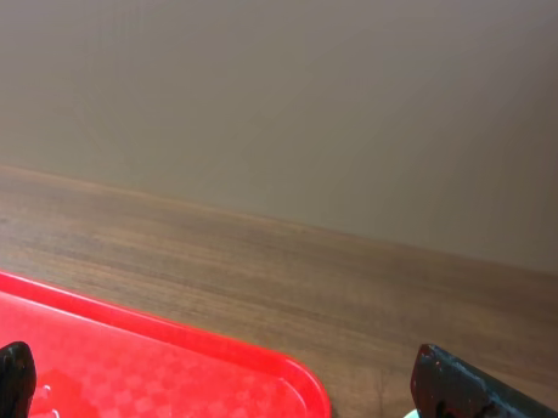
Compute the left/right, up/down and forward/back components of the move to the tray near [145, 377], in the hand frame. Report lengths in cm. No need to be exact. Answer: left by 7cm, down by 18cm and forward by 17cm
